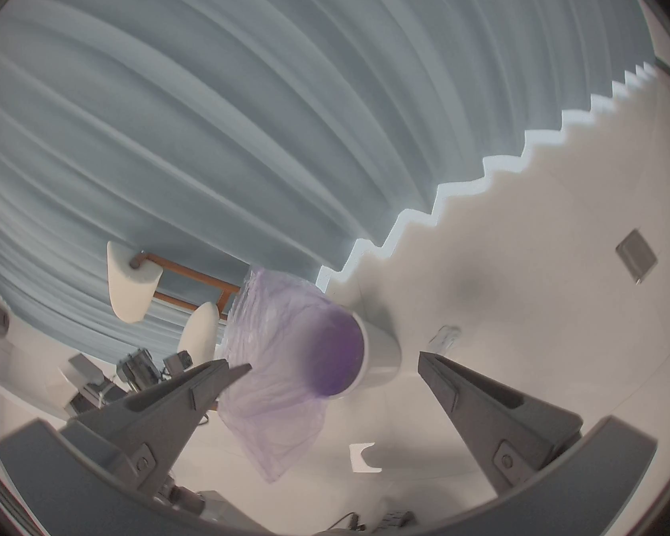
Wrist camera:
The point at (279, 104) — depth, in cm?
38.9cm
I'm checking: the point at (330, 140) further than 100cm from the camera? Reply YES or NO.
NO
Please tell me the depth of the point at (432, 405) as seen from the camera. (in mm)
439mm
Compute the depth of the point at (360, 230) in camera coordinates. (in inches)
28.0in
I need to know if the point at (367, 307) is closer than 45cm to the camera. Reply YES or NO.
NO
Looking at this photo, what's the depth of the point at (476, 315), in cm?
47.3cm
